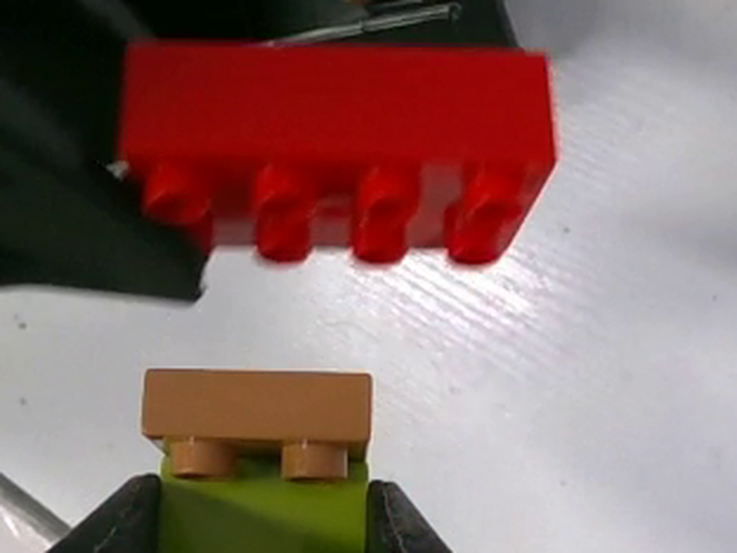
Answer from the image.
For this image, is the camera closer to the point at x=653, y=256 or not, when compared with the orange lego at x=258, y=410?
No
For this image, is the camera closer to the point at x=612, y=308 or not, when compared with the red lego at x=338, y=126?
No
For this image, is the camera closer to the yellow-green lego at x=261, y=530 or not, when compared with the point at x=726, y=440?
Yes
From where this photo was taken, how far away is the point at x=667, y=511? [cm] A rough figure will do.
32 centimetres
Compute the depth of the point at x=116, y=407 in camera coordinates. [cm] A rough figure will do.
41 centimetres
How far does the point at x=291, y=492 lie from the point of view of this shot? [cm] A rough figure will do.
13 centimetres
